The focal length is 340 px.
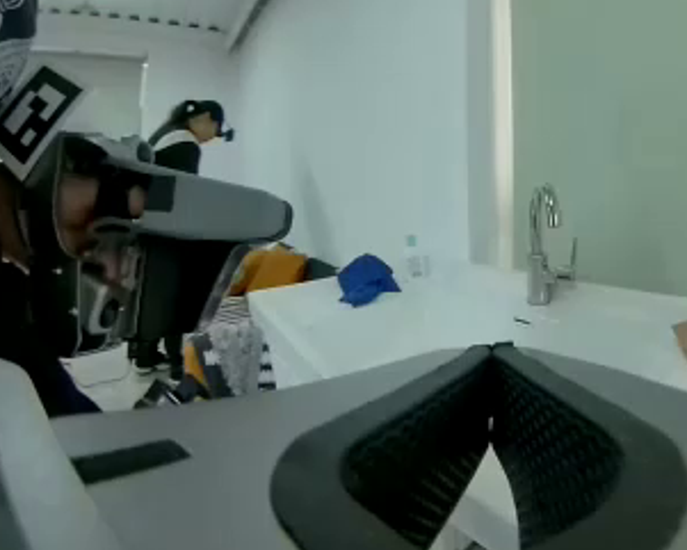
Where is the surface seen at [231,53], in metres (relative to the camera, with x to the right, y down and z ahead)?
(-1.529, -2.464, 3.760)

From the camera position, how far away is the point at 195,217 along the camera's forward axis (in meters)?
0.192

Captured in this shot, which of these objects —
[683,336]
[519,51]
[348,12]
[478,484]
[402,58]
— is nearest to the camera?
[478,484]

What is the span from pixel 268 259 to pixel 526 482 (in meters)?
2.032

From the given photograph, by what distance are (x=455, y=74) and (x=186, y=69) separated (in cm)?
395.4

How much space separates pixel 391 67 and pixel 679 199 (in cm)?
103.4

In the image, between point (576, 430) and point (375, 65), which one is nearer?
point (576, 430)

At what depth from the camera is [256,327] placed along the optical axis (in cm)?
132.1

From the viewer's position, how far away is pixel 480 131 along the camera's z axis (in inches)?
32.43

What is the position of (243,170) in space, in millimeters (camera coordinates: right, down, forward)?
(-1005, -955, 3400)

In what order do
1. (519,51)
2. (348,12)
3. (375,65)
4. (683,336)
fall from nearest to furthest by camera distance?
1. (683,336)
2. (519,51)
3. (375,65)
4. (348,12)

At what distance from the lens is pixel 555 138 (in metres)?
0.724

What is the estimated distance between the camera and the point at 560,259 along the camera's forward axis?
2.627 feet

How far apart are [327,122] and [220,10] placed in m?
2.874

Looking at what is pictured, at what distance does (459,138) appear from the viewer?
2.758 feet

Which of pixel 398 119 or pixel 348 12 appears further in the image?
pixel 348 12

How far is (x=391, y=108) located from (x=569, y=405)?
1212 mm

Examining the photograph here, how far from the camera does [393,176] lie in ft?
3.813

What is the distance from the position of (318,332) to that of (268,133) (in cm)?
220.5

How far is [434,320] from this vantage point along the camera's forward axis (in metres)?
0.719

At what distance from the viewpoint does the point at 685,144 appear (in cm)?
43.2

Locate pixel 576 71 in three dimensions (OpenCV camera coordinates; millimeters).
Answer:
(560, -507, 615)
